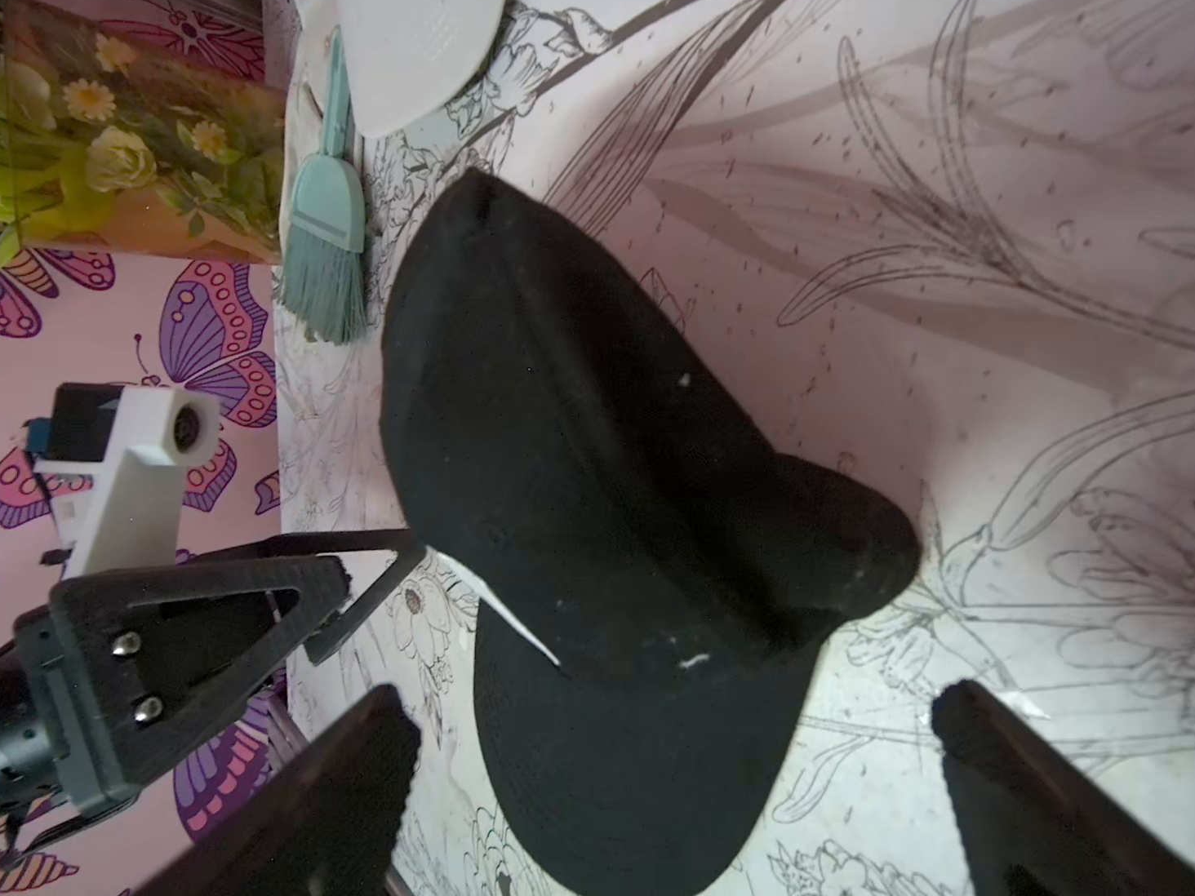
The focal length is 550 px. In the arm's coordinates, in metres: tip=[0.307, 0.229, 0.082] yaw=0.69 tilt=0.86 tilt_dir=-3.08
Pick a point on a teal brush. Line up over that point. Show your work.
Teal brush: pixel (322, 255)
Going straight down, the gripper lands at: (843, 617)
Error right in the picture ≈ -0.388 m
Error up in the picture ≈ 0.149 m
Picture right, in the arm's axes = (cos(yaw), sin(yaw)) = (cos(0.69), sin(0.69)) = (0.771, 0.637)
Picture up, in the arm's axes = (-sin(yaw), cos(yaw)) = (-0.637, 0.771)
Move = error right · picture right + error up · picture up = -0.388 · (0.771, 0.637) + 0.149 · (-0.637, 0.771) = (-0.394, -0.132) m
Target = tip + move = (0.307, 0.229) + (-0.394, -0.132) = (-0.087, 0.097) m
Distance to move = √((-0.394)² + (-0.132)²) = 0.416 m
Lined up before the move (within 0.02 m)? 0.416 ≥ 0.02, so no
